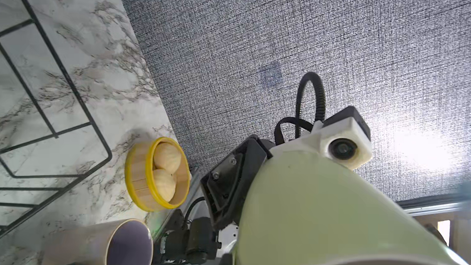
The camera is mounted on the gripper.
[request] Moving sideways, through which edge could the yellow round steamer basket at pixel [142, 190] leave the frame after the shorter trip: right or left?
[reply] left
[request] To centre the yellow round steamer basket at pixel [142, 190] in the photo, should the yellow round steamer basket at pixel [142, 190] be slid right or left, as seen from the camera?
[reply] right
